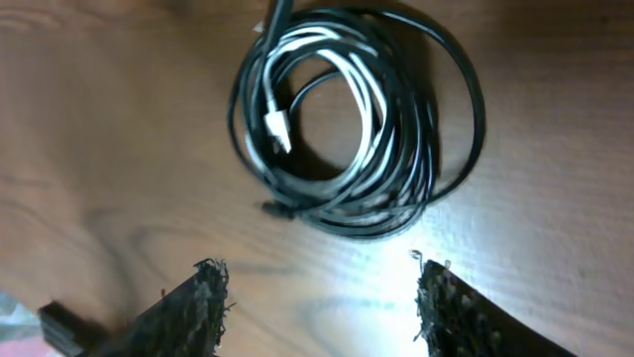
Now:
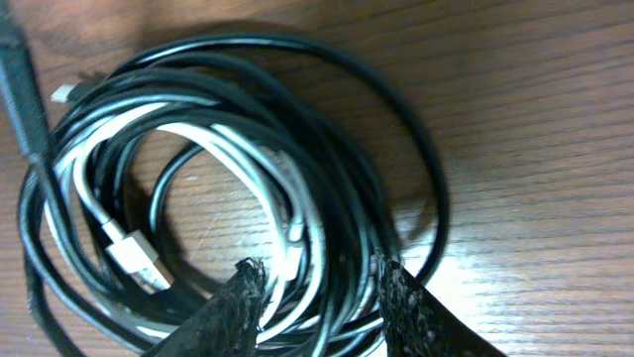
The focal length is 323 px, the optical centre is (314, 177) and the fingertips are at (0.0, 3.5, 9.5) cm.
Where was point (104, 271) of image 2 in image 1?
[257, 129]
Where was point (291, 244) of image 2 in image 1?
[372, 146]
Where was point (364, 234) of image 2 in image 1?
[417, 160]
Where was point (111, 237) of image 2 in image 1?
[269, 109]
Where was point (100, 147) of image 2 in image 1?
[283, 55]
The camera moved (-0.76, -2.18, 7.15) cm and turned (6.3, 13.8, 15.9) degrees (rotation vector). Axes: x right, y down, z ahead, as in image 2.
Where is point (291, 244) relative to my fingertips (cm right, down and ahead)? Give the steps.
Same point in image 1: (372, 146)
Lens distortion: small
With the camera's turn undone = (372, 146) rotated by (-6.3, -13.8, -15.9) degrees = (289, 178)
Shift in y = 178 - 244 = -66 px
Pixels from centre = 178 - 177 = 1 px
Depth = (focal length * move down - pixels from centre * move ahead) / shift = (323 * (-2.18) - 1 * 7.15) / (-66) = (-704.14 - 7.15) / (-66) = -711.29 / (-66) = 10.8 cm
Right of the camera = (x - centre x) * depth / focal length = (291 - 314) * 10.8 / 323 = -0.8 cm
Down from the camera = (y - centre y) * depth / focal length = (244 - 177) * 10.8 / 323 = 2.2 cm
Offset = (right, down, depth) - fingertips = (-0.8, 2.2, 10.8) - (0.0, 3.5, 9.5) = (-0.8, -1.3, 1.3) cm
Between the fingers? no
